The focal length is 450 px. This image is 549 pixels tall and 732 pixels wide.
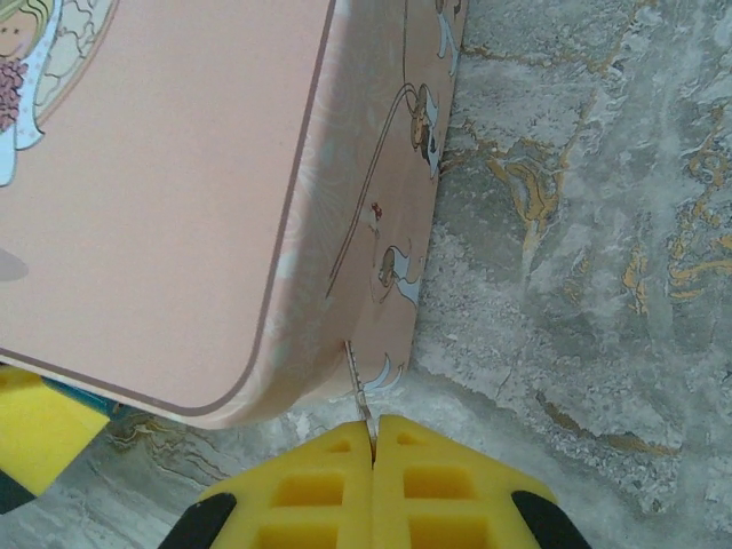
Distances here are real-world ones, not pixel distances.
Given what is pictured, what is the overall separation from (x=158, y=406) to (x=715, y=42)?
18.6 centimetres

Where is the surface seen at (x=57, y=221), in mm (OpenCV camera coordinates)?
(-77, -13, 109)

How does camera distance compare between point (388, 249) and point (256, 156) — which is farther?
point (388, 249)

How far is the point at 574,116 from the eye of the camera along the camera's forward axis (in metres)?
0.151

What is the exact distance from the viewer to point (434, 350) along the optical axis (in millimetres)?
158

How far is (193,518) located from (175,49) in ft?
0.331

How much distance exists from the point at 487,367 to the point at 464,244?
1.72 inches

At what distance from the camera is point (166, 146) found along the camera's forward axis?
3.89 inches

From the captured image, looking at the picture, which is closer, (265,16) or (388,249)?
(265,16)

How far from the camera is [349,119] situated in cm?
9.1

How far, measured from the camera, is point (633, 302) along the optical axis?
5.38 inches

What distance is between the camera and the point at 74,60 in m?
0.120

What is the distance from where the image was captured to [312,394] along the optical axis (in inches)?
3.88

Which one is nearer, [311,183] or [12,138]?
[311,183]

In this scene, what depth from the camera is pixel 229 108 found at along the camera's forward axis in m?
0.093

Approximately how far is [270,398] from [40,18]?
130mm

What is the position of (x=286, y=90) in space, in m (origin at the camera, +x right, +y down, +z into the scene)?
(-0.016, -0.036, 0.088)
